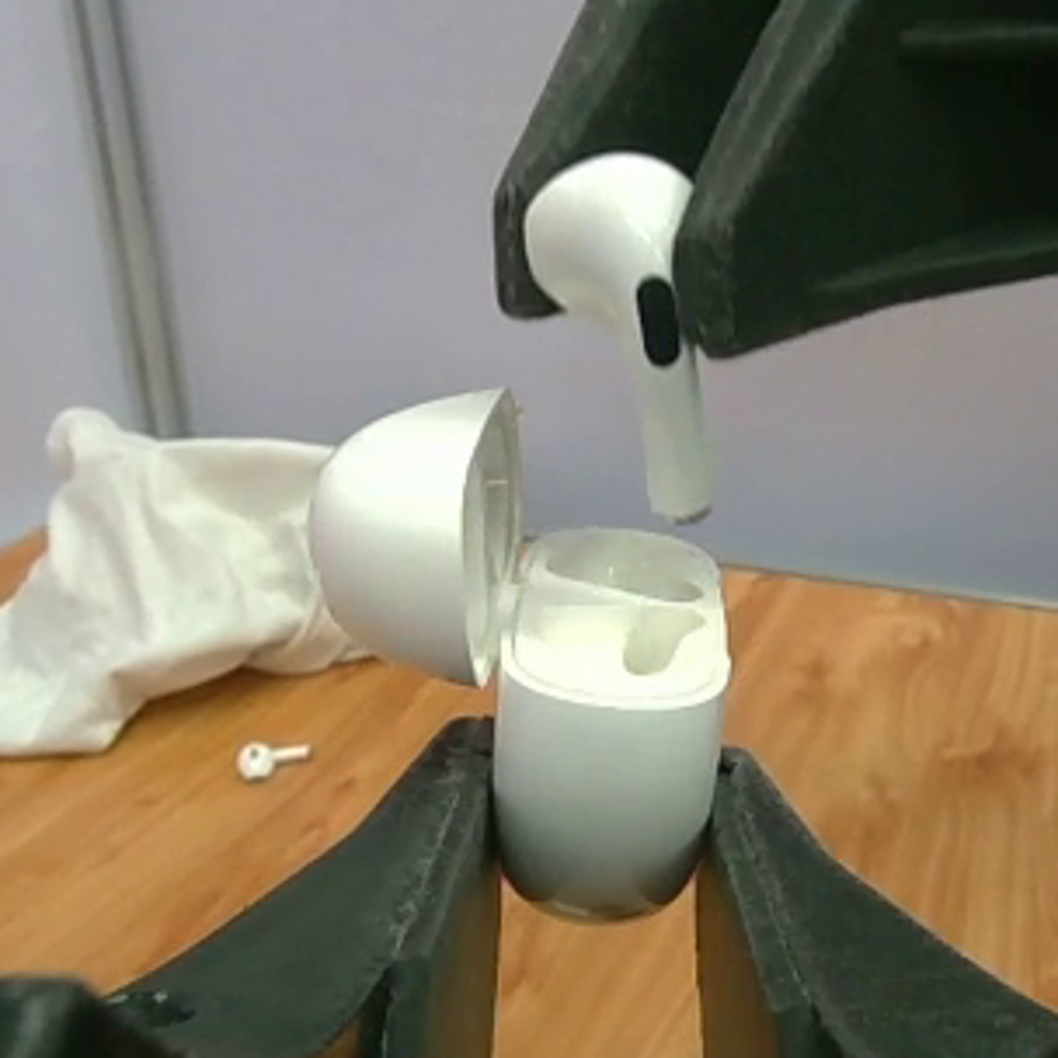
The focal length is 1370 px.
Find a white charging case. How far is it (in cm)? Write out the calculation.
Location: (596, 624)
Edge pixels: (404, 410), (695, 844)
Apparent size = sqrt((695 - 404)**2 + (844 - 410)**2) = 523 px
True size ~ 4.8 cm
Distance = focal length * true size / apparent size = 1370 * 4.8 / 523 = 12.6 cm
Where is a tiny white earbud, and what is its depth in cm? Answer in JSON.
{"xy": [255, 763], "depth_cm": 58.8}
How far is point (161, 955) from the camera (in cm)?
48.5
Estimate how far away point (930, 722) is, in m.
0.615
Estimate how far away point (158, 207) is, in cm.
92.1
